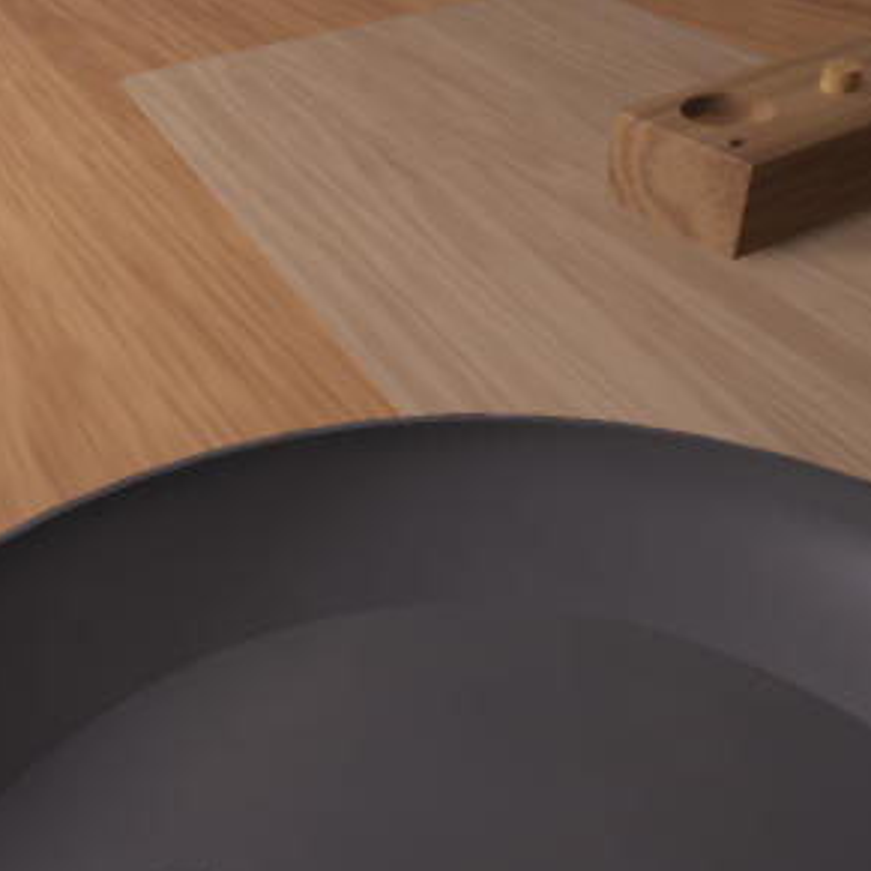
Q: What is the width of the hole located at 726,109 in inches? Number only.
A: 1
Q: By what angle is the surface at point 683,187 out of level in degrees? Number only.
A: 90
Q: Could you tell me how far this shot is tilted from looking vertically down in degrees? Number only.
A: 53
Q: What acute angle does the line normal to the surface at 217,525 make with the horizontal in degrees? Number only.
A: 54
